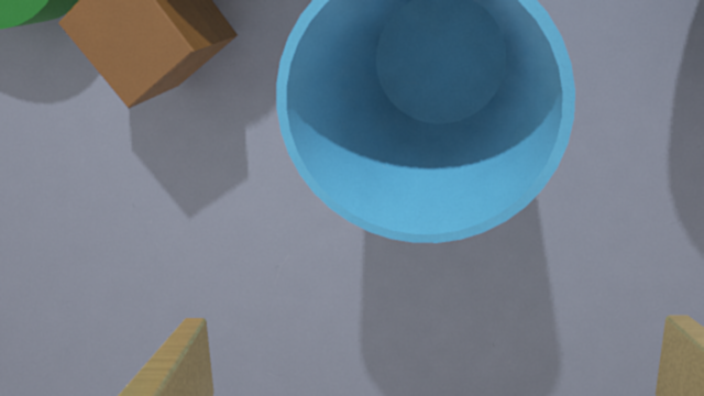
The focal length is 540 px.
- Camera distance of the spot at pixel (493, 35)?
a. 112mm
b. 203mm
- b
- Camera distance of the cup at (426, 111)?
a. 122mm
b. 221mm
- b
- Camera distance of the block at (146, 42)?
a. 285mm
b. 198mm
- b
